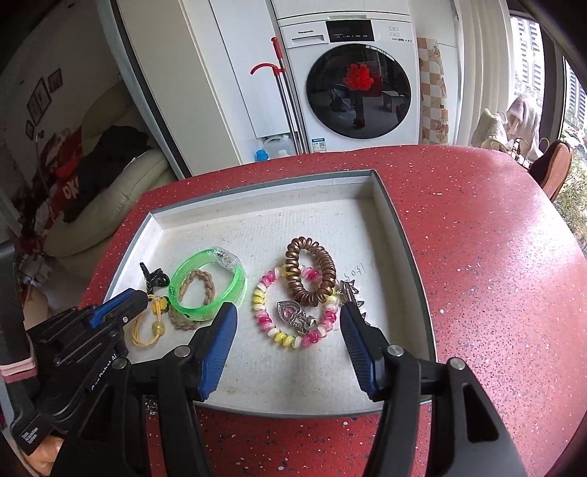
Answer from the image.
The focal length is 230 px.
> Give me the range from the camera to the washing machine near (352,81). Tell me briefly.
The washing machine near (352,81) sits about 77.0 centimeters away.
> From where this photo was taken, how far away is the point at (286,216)? Tell me briefly.
24.2 centimeters from the camera.
> What is the depth value of the spiked clip near (352,294)? Tell me briefly.
I'd say 16.0 centimeters.
> Where along the depth axis is the tray near (400,257), counting from the camera? Tell me briefly.
Approximately 16.1 centimeters.
> What distance separates the heart charm near (290,311) from the camera? Tell me briefly.
16.5 centimeters from the camera.
> What distance is the point at (292,148) from the camera at? Tell me briefly.
Maybe 111.0 centimeters.
